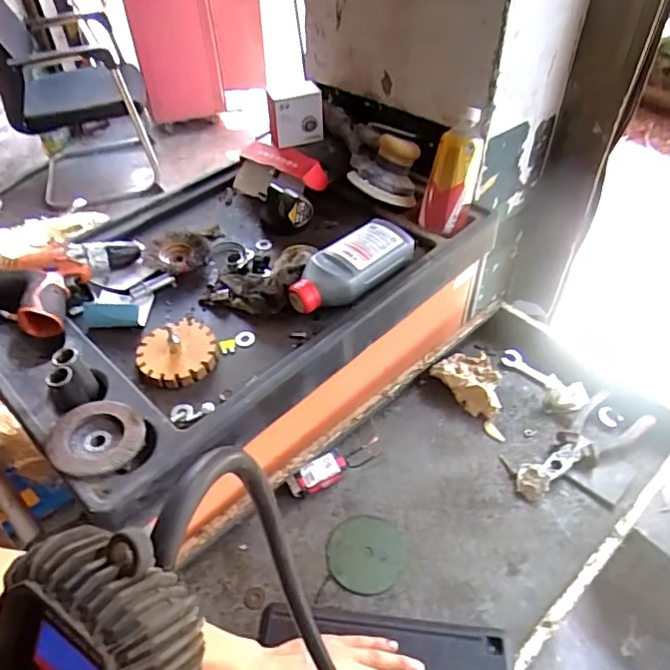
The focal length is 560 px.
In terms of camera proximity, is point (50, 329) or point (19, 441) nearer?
point (50, 329)

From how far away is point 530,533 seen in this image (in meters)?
0.662

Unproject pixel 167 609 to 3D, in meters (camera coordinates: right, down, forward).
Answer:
(-0.058, 0.095, 0.192)

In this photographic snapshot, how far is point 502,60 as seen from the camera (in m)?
0.603

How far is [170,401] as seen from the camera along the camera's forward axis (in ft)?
2.000

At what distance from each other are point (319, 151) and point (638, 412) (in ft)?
1.828

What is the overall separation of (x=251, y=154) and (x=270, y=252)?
0.533ft

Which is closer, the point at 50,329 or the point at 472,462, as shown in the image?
the point at 50,329

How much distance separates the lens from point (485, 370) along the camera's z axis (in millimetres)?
797

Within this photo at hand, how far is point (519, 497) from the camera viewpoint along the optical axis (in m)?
0.693

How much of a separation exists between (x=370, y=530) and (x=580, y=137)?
0.590m

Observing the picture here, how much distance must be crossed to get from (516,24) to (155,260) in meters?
0.503

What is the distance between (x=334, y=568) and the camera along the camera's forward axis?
0.651 meters

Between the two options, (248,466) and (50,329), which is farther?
(50,329)

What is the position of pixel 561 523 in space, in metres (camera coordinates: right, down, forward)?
(0.273, 0.227, 0.668)

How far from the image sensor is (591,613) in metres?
1.137

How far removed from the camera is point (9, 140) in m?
2.169

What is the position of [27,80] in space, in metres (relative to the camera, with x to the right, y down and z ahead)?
(-1.185, -0.982, 2.143)

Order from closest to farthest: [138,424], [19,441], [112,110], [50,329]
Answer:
[138,424]
[50,329]
[19,441]
[112,110]

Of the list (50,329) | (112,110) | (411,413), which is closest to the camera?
(50,329)

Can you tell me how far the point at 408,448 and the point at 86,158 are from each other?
2.295m

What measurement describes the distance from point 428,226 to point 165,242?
1.159 feet

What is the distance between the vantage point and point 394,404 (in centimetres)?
78.7
